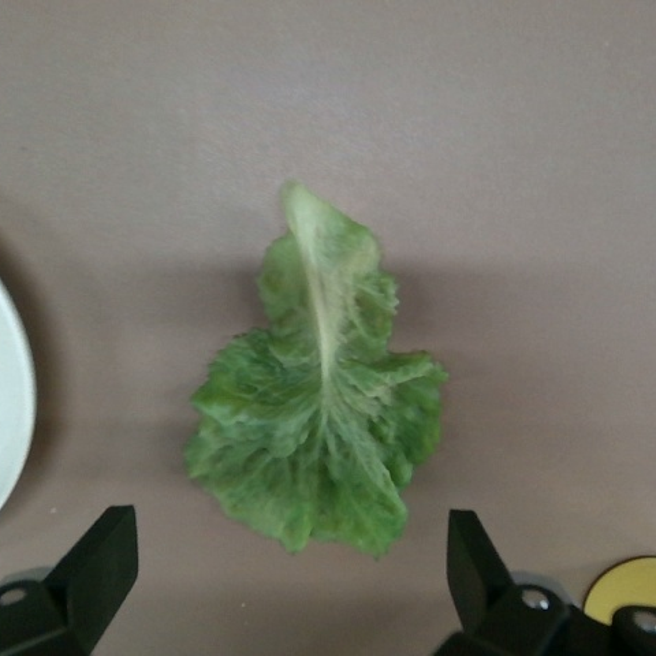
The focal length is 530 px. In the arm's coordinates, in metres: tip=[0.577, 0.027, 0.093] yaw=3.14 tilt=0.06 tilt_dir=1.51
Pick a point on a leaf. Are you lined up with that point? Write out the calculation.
Leaf: at (317, 398)
Where the gripper would land: (307, 430)
Offset right in the image: about 0.005 m
Offset up in the image: about 0.015 m
Image right, in the arm's axes = (cos(yaw), sin(yaw)) = (cos(3.14), sin(3.14)) = (-1.000, 0.002)
Image up, in the arm's axes = (-sin(yaw), cos(yaw)) = (-0.002, -1.000)
Move = offset right * image right + offset up * image up = 0.005 * (-1.000, 0.002) + 0.015 * (-0.002, -1.000) = (-0.005, -0.015) m
Target = tip + move = (0.577, 0.027) + (-0.005, -0.015) = (0.572, 0.012) m
Length of the move = sqrt((-0.005)^2 + (-0.015)^2) = 0.016 m
Lined up (within 0.02 m)? 0.016 < 0.02, so yes
